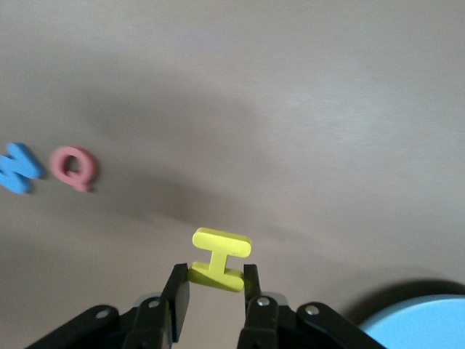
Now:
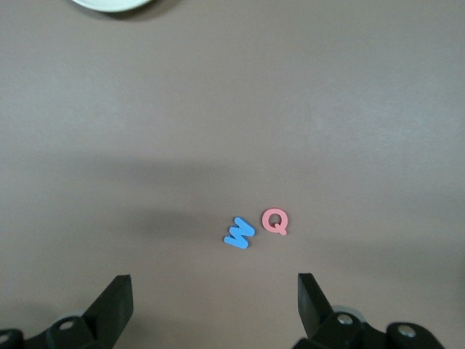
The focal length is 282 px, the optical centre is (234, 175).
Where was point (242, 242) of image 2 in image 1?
[14, 183]
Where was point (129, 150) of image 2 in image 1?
out of view
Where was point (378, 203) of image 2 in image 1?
[233, 188]
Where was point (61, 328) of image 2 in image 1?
on the gripper
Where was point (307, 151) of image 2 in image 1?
[148, 71]
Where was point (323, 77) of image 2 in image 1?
out of view
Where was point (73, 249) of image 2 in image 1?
out of view
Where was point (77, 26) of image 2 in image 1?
out of view
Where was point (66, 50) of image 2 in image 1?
out of view
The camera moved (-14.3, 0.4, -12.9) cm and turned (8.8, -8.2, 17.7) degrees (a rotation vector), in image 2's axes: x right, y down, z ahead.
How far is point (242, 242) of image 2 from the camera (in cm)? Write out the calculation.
In image 1: (14, 183)
Lens distortion: small
Without the rotation = (14, 183) rotated by (-8.8, 8.2, -17.7) degrees = (85, 281)
Disparity in x = 85 - 242 = -157 px
Pixels from centre = 85 - 234 = -149 px
Depth = (focal length * move right - pixels from centre * move ahead) / disparity = (282 * (-14.3) - (-149) * (-12.9)) / (-157) = (-4032.6 - 1922.1) / (-157) = -5954.7 / (-157) = 37.9 cm
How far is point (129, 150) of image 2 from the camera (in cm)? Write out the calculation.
In image 1: out of view, so can't triangulate
Depth by eye ≈ 38.0 cm
